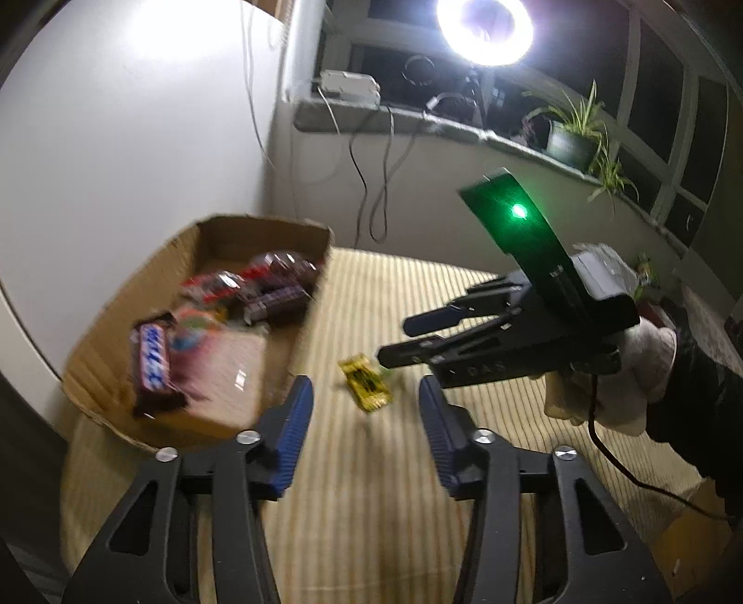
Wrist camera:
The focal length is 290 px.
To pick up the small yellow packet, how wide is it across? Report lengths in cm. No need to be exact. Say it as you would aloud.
three centimetres

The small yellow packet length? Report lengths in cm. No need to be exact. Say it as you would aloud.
five centimetres

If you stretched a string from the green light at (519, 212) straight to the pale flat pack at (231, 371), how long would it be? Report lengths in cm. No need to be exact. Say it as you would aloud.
twenty centimetres

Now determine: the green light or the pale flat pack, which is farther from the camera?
the pale flat pack

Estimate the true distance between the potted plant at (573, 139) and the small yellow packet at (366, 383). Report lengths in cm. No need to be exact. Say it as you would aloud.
eighty-two centimetres

